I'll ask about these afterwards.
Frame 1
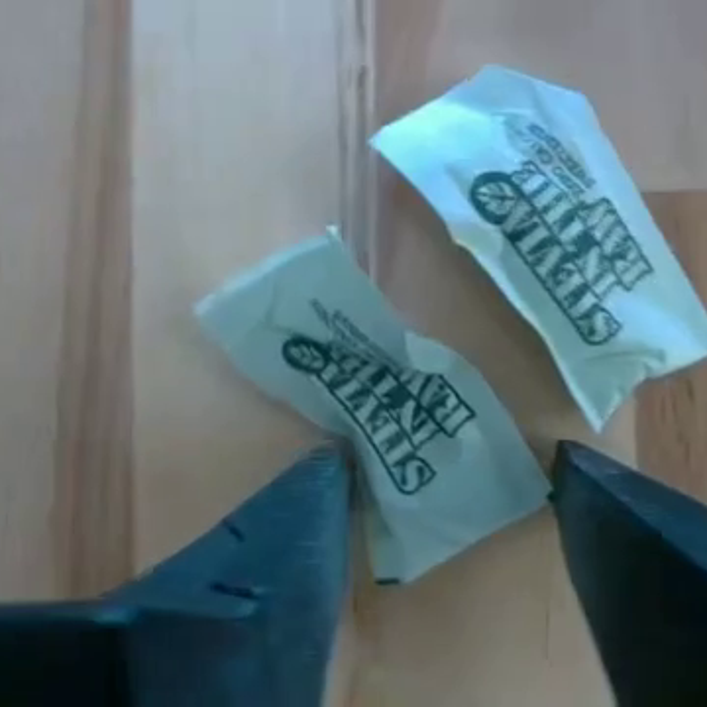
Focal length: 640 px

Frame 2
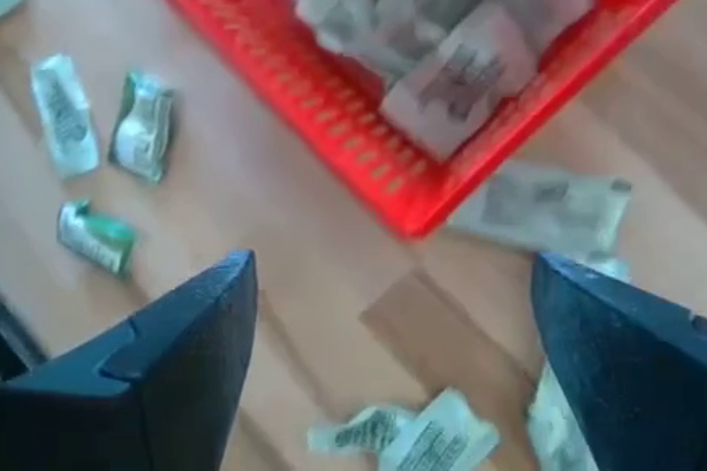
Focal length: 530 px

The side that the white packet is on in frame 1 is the right.
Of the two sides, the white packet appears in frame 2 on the left.
